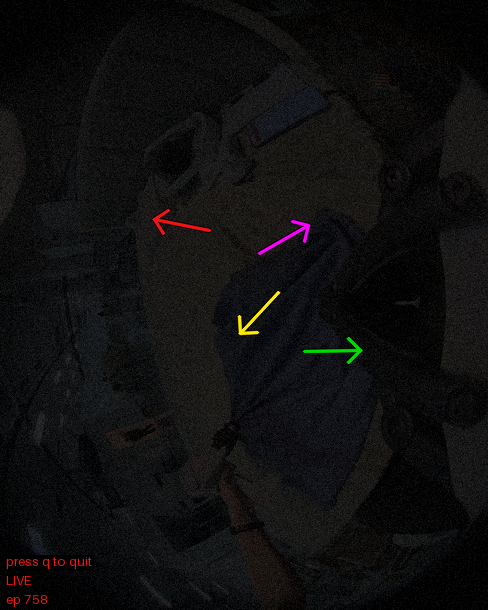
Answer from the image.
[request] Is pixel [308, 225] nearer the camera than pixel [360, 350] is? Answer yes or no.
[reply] No.
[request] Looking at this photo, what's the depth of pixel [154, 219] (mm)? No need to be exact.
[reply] 497 mm.
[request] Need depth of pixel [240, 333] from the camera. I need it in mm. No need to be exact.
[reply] 312 mm.
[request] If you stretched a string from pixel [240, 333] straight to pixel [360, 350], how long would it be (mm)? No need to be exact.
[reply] 256 mm.
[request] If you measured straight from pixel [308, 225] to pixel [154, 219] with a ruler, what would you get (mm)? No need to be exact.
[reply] 496 mm.
